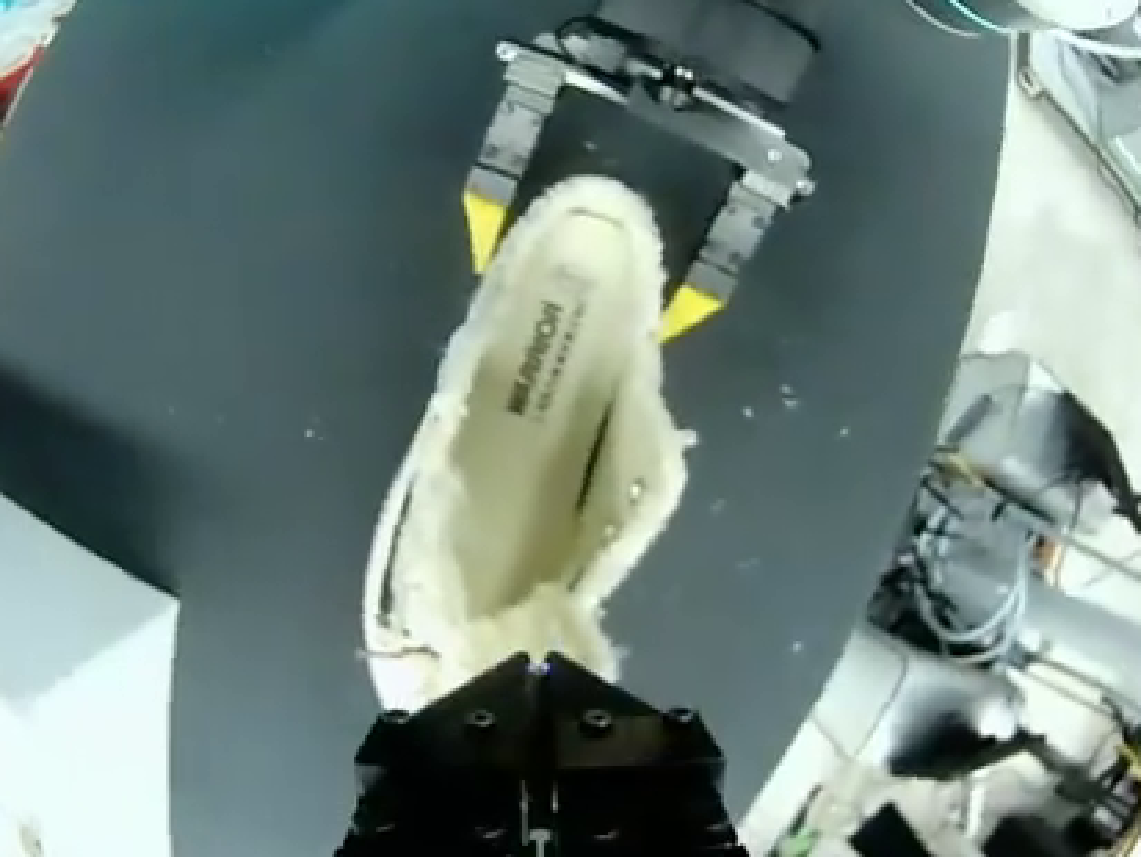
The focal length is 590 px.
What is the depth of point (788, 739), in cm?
31.1
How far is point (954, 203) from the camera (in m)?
0.282
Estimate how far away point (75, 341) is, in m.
0.257
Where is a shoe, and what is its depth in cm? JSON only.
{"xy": [551, 438], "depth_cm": 26.4}
